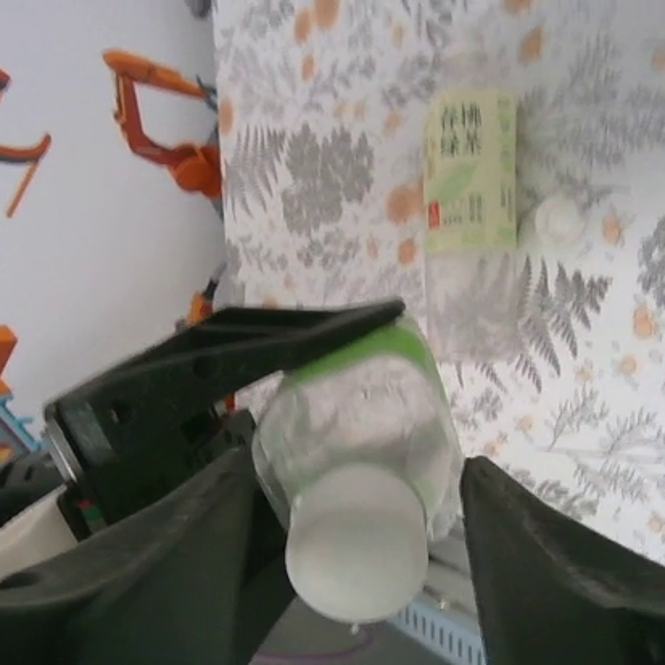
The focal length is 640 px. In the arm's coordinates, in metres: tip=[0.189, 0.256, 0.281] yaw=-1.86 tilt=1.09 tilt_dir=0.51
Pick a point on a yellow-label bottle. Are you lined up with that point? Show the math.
Yellow-label bottle: pixel (472, 169)
Where the gripper would land, going straight down: (356, 465)
Gap right in the image: about -0.176 m (measured parallel to the ground, though from here the point appears right of the landing spot)
Gap up in the image: about 0.100 m
Image right, in the arm's axes = (cos(yaw), sin(yaw)) = (cos(-1.86), sin(-1.86)) = (-0.285, -0.958)
Image up, in the arm's axes = (-sin(yaw), cos(yaw)) = (0.958, -0.285)
Move = gap right * image right + gap up * image up = -0.176 * (-0.285, -0.958) + 0.100 * (0.958, -0.285) = (0.146, 0.140) m
New position = tip + move = (0.189, 0.256) + (0.146, 0.140) = (0.335, 0.396) m
Length of the move = sqrt(0.146^2 + 0.140^2) = 0.202 m
Lined up (within 0.02 m)? 0.202 >= 0.02, so no
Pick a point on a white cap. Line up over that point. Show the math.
White cap: pixel (356, 556)
Where the gripper would land, going straight down: (356, 465)
Gap right in the image: about 0.013 m
Gap up in the image: about -0.015 m
Image right, in the arm's axes = (cos(yaw), sin(yaw)) = (cos(-1.86), sin(-1.86)) = (-0.285, -0.958)
Image up, in the arm's axes = (-sin(yaw), cos(yaw)) = (0.958, -0.285)
Move = gap right * image right + gap up * image up = 0.013 * (-0.285, -0.958) + (-0.015) * (0.958, -0.285) = (-0.018, -0.008) m
New position = tip + move = (0.189, 0.256) + (-0.018, -0.008) = (0.171, 0.248) m
Length of the move = sqrt((-0.018)^2 + (-0.008)^2) = 0.01970 m
Already lined up (within 0.02 m)? 0.01970 < 0.02, so yes
